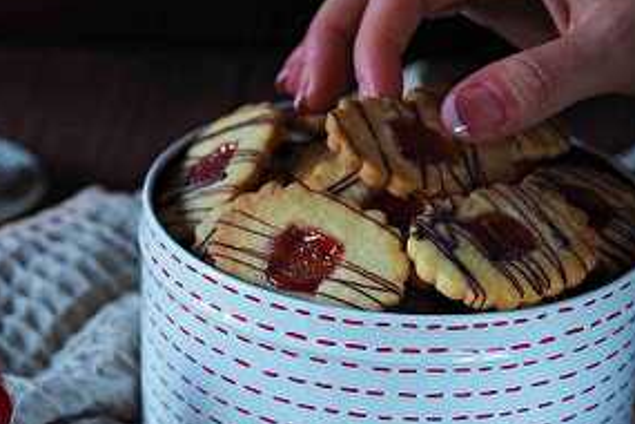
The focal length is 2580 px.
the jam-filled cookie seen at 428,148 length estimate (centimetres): 7.4
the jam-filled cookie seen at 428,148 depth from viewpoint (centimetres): 81.2
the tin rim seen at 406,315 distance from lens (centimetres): 76.1
